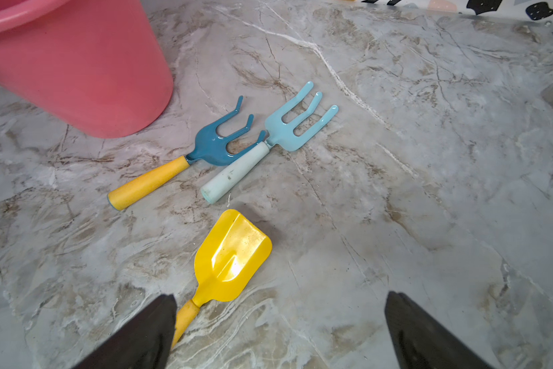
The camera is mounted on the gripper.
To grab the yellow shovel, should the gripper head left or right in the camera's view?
left
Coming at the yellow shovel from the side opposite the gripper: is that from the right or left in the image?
left
